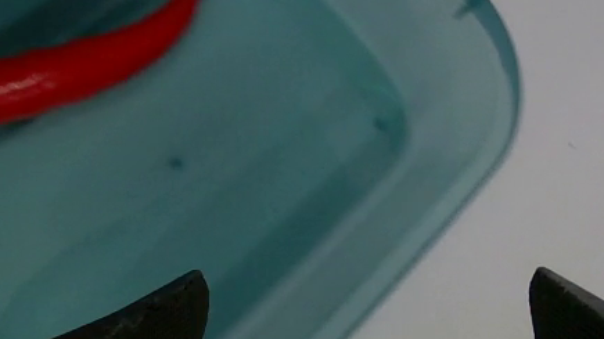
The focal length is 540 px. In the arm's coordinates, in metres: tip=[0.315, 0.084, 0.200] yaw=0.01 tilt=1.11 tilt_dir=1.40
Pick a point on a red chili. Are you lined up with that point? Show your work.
Red chili: pixel (63, 69)
Where the gripper would land if lowered vertically: (260, 293)
Gap right in the picture ≈ -0.108 m
Gap up in the picture ≈ 0.112 m
Picture right, in the arm's axes = (cos(yaw), sin(yaw)) = (cos(0.01), sin(0.01)) = (1.000, 0.010)
Picture up, in the arm's axes = (-sin(yaw), cos(yaw)) = (-0.010, 1.000)
Move = gap right · picture right + gap up · picture up = -0.108 · (1.000, 0.010) + 0.112 · (-0.010, 1.000) = (-0.109, 0.111) m
Goal = tip + move = (0.315, 0.084) + (-0.109, 0.111) = (0.206, 0.195) m
Distance to move = √((-0.109)² + 0.111²) = 0.156 m
Lined up (within 0.02 m)? 0.156 ≥ 0.02, so no
